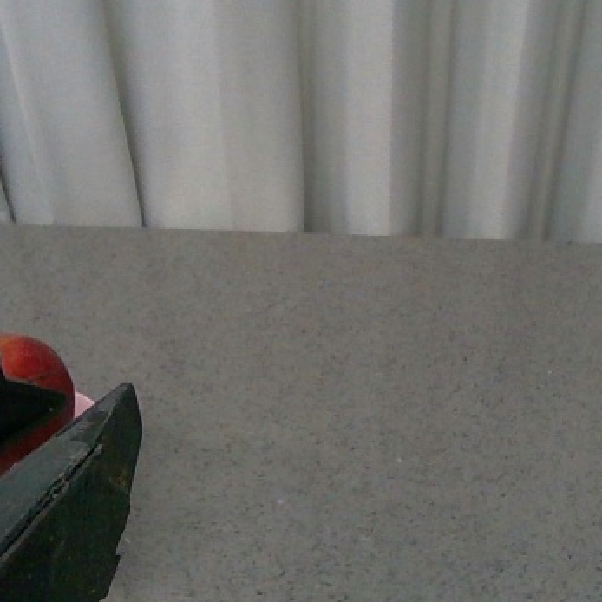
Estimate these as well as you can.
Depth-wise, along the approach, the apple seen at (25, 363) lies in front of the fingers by 8.1 inches.
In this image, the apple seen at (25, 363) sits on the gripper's left.
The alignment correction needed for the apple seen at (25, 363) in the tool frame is 7.1 inches left and 6.5 inches down.
